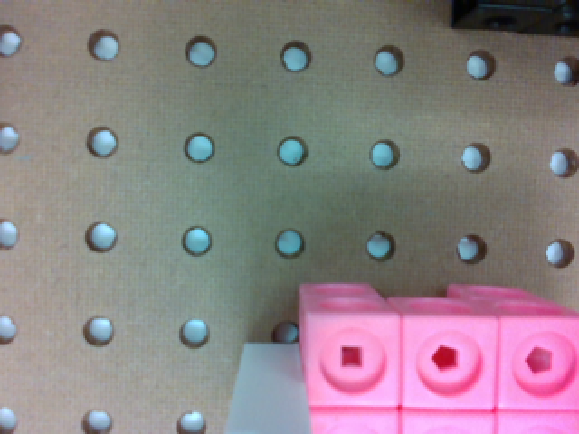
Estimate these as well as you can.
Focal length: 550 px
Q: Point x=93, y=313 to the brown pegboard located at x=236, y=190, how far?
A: about 5.1cm
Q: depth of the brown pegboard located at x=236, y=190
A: about 15.1cm
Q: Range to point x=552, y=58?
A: about 15.5cm
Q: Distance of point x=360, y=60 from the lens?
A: about 15.2cm
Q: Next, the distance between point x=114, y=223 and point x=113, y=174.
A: about 1.3cm
